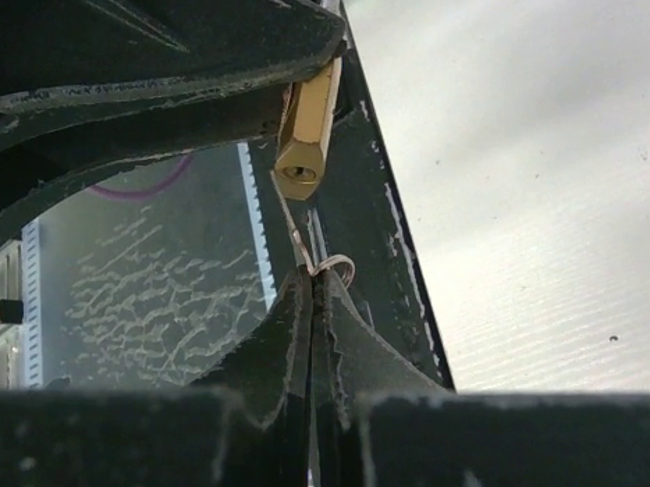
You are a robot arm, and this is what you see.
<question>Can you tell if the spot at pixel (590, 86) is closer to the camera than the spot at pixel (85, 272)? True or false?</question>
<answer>True</answer>
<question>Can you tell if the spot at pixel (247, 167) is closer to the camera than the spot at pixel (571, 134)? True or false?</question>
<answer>False</answer>
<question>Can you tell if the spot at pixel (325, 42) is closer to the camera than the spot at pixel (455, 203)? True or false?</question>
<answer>True</answer>
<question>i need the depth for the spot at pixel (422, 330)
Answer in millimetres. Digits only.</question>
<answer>381</answer>
